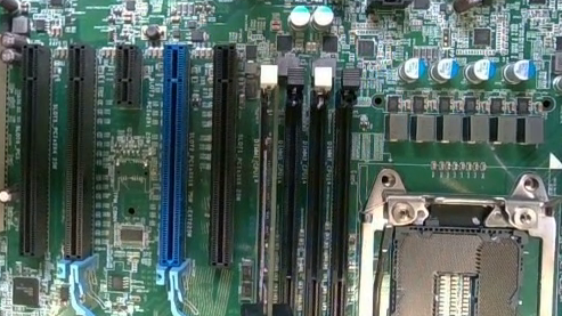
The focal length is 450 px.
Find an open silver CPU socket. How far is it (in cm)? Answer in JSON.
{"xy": [460, 291], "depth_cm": 18.2}
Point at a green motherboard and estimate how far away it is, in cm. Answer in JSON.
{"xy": [128, 211], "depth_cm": 19.4}
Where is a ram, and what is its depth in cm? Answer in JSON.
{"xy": [268, 200], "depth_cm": 18.7}
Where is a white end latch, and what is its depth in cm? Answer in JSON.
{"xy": [268, 75], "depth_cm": 17.1}
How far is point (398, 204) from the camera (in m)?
0.179
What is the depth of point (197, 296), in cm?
19.2
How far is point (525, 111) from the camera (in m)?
0.179
